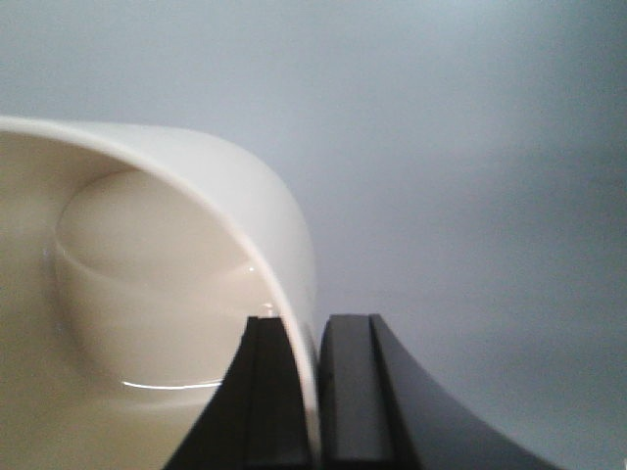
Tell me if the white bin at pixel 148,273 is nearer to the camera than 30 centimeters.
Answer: yep
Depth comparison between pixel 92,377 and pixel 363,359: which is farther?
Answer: pixel 92,377
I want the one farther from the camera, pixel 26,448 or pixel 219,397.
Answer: pixel 26,448
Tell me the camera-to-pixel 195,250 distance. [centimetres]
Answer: 16.7 centimeters
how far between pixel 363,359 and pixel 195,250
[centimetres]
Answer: 9.0 centimeters
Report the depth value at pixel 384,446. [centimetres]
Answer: 7.3 centimeters
